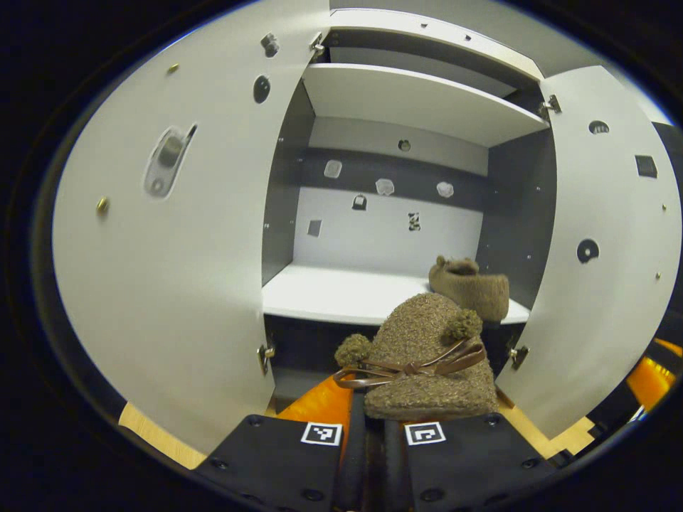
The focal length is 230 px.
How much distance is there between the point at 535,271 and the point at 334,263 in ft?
1.700

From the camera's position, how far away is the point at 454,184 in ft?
1.823

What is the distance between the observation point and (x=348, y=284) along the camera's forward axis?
1.629 ft

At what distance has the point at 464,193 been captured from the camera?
1.841 feet

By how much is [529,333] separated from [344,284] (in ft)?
1.398

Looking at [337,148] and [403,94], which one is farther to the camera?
[337,148]

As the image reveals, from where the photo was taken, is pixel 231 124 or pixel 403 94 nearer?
pixel 231 124

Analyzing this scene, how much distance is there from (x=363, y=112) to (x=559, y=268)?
61.2 centimetres

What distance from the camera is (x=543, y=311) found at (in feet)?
0.985

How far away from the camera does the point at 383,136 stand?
0.528 meters

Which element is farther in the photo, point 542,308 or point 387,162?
point 387,162

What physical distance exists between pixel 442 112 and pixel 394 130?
0.485 feet

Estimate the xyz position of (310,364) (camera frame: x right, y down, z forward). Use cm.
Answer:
(-8.2, 29.1, 48.4)

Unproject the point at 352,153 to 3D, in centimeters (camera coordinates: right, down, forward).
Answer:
(2.1, -30.7, 54.9)

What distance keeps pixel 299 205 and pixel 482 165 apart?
1.793ft

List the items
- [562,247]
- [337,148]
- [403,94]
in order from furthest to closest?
[337,148] → [403,94] → [562,247]

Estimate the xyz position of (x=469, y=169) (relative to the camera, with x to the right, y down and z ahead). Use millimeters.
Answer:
(357, -288, 536)

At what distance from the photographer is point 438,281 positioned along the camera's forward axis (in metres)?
0.404

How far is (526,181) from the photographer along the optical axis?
0.387 metres

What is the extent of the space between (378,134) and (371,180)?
0.506 ft

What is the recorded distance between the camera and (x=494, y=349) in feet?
1.400

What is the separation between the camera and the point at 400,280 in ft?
1.815

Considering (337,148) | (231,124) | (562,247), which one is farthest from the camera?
(337,148)
